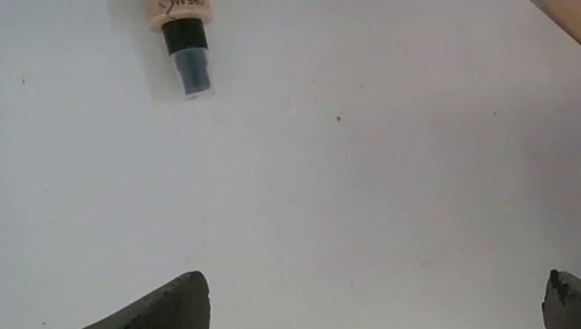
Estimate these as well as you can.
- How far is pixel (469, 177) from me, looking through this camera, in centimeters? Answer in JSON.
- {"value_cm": 38.0}
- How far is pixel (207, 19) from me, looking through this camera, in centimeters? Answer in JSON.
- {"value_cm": 36.0}
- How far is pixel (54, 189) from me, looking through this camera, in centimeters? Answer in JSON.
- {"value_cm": 36.9}
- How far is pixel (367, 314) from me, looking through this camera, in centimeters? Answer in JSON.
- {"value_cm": 37.1}
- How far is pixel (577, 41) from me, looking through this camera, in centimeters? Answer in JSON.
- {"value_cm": 38.3}
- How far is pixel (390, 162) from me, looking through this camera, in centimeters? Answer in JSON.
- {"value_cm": 37.9}
